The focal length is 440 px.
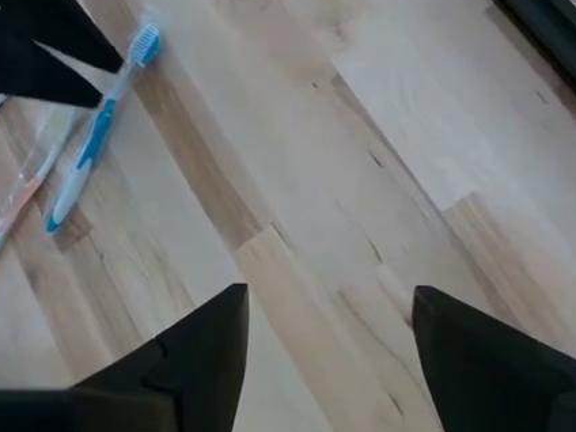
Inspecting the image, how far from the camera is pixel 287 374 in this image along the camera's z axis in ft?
0.950

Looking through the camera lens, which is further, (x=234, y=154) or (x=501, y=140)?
(x=234, y=154)

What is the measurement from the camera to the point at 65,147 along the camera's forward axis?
0.367 meters

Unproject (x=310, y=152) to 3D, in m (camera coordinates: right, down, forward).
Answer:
(0.015, -0.042, 0.294)

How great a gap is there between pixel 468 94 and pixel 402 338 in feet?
0.498

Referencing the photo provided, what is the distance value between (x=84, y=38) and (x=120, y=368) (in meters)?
0.252

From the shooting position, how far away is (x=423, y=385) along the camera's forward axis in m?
0.260

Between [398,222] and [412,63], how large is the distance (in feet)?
0.325

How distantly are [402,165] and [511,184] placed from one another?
6.2cm

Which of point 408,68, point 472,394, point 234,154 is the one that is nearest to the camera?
point 472,394

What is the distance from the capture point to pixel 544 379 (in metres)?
0.060

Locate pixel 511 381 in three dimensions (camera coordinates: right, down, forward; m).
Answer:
(0.033, 0.025, 0.065)

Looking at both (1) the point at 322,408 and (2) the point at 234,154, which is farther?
(2) the point at 234,154

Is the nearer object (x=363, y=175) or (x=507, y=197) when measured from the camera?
(x=507, y=197)

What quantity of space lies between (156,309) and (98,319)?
56 millimetres

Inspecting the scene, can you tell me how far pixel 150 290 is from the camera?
1.085ft

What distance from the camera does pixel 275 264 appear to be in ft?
0.976

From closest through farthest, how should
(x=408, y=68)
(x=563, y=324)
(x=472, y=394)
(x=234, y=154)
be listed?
(x=472, y=394) → (x=563, y=324) → (x=408, y=68) → (x=234, y=154)

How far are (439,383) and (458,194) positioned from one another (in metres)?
0.191

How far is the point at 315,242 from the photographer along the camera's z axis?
0.289 m

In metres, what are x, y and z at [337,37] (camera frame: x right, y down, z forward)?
(0.033, -0.118, 0.293)

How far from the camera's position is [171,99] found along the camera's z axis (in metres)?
0.335

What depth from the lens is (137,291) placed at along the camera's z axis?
0.335 meters
